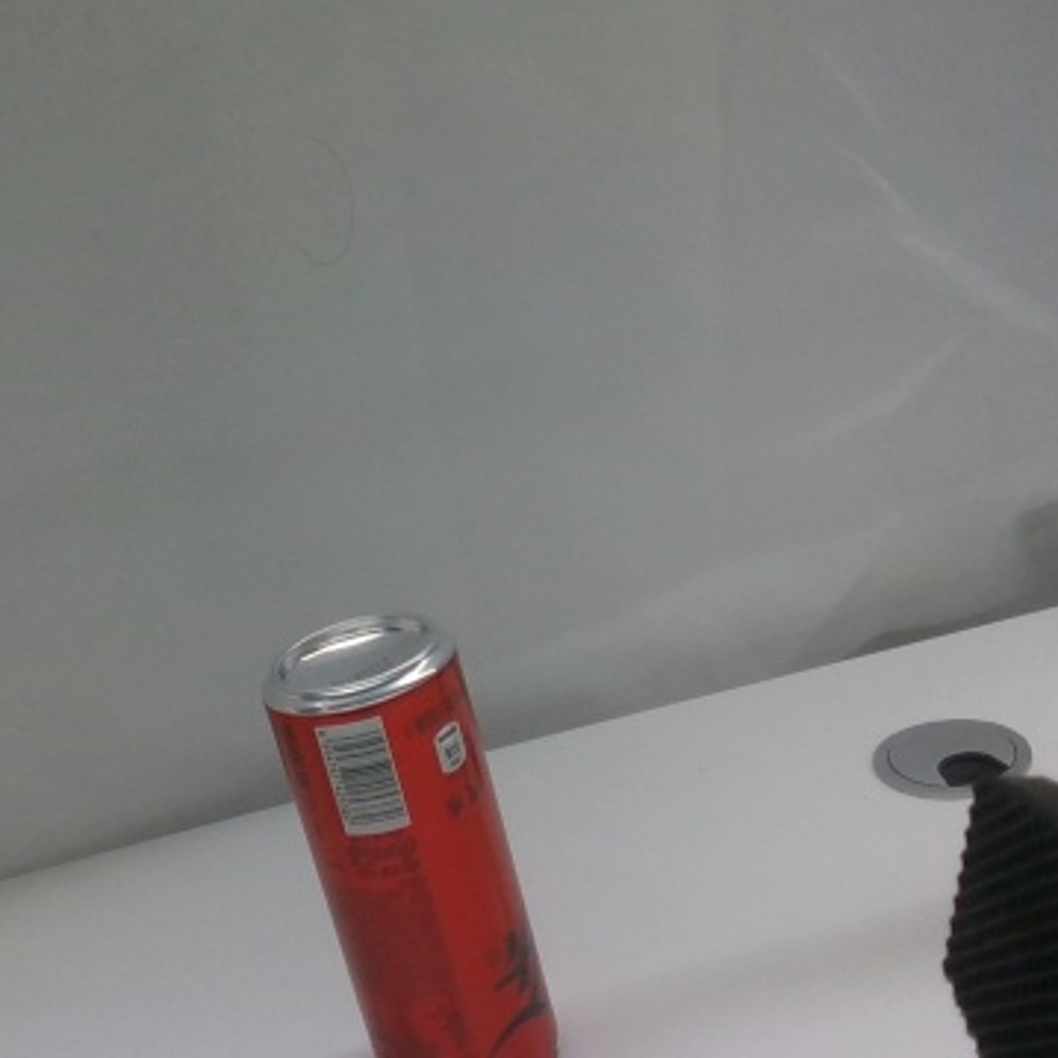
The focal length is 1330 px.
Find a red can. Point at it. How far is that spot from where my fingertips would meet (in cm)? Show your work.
Where the fingertips would meet: pixel (426, 894), depth: about 11.9 cm
Red can: pixel (369, 702), depth: about 33.6 cm
Forward = object depth - fingertip depth = 33.6 - 11.9 = 21.7 cm
Right of the fingertips: about -0.1 cm
Down from the fingertips: about 1.0 cm
Straight-line distance = sqrt(forward^2 + right^2 + down^2) = sqrt(21.7^2 + (-0.1)^2 + 1.0^2) = 21.7 cm
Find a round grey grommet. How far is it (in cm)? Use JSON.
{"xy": [944, 752], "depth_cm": 50.1}
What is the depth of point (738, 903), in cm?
44.9
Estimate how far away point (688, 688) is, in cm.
63.4
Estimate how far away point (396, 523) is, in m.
0.596
